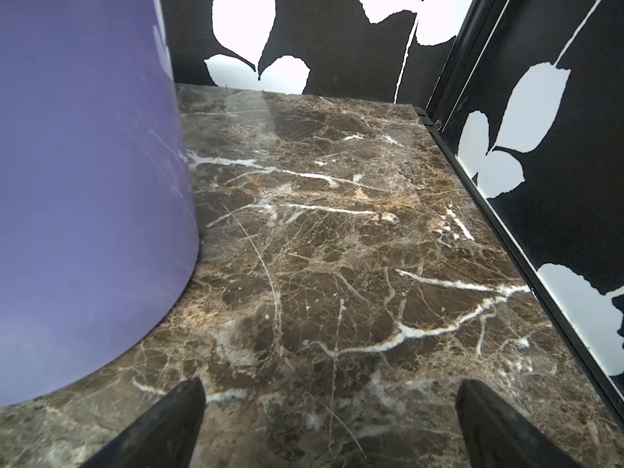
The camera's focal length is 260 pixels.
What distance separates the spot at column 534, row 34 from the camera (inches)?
11.4 in.

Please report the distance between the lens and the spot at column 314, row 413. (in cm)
14.5 cm.

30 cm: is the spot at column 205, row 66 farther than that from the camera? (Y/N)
Y.

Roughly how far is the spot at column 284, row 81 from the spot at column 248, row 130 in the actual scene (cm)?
13.8 cm.

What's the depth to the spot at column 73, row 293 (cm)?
11.0 cm.

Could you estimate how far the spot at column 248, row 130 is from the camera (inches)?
12.0 in.

